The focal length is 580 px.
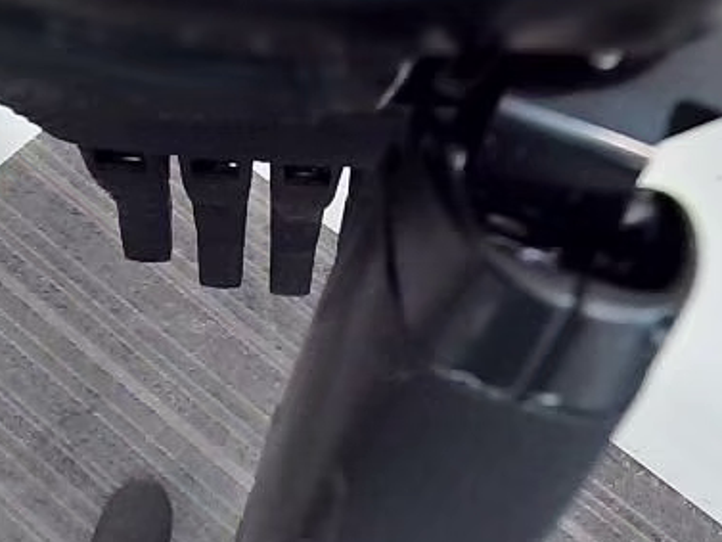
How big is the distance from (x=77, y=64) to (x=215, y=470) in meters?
0.586

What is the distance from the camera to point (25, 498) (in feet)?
1.761

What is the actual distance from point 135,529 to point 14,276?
296mm

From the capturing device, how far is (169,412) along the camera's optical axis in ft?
1.923

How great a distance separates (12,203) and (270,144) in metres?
0.666

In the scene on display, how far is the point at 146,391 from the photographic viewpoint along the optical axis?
0.588 m

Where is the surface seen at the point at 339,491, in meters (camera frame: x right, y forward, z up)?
(-0.002, 0.060, -0.023)

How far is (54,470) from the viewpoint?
549mm

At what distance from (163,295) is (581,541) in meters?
0.508

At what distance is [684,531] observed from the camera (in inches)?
24.86

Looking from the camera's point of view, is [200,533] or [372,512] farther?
[200,533]

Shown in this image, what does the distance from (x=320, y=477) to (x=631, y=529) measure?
2.225ft

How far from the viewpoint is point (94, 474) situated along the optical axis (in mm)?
555

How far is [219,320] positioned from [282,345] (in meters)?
0.075

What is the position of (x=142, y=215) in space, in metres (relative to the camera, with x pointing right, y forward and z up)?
(-0.047, 0.120, 0.012)

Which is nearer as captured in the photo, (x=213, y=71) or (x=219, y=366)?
(x=213, y=71)

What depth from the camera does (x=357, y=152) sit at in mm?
66

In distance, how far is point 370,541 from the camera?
0.061 metres

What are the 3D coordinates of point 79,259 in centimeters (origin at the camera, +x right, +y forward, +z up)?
(-31.1, 61.6, 1.3)

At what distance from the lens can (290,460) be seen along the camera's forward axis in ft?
0.209
